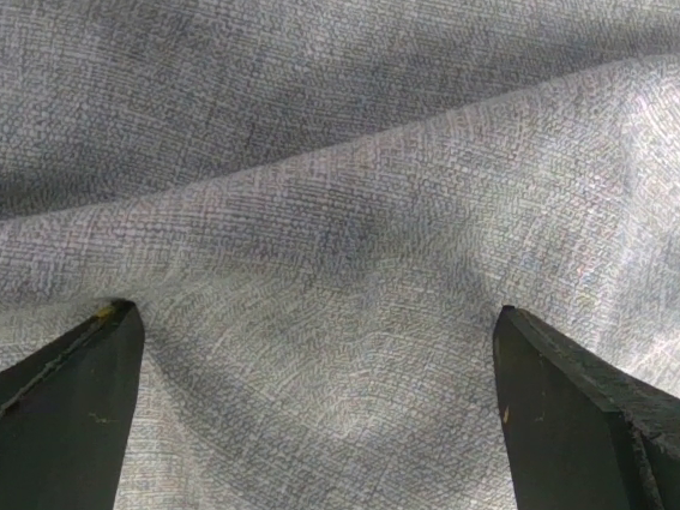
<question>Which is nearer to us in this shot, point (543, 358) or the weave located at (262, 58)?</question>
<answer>point (543, 358)</answer>
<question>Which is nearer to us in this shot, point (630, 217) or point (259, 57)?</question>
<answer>point (259, 57)</answer>
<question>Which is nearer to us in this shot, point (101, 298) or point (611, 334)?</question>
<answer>point (101, 298)</answer>
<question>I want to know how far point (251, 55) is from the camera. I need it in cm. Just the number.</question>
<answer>14.2</answer>
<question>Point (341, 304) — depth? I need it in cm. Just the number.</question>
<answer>15.6</answer>
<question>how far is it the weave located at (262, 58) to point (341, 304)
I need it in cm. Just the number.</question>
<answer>5.0</answer>
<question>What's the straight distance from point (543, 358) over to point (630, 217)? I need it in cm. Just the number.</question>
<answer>6.8</answer>
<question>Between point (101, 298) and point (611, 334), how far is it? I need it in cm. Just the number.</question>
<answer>11.5</answer>
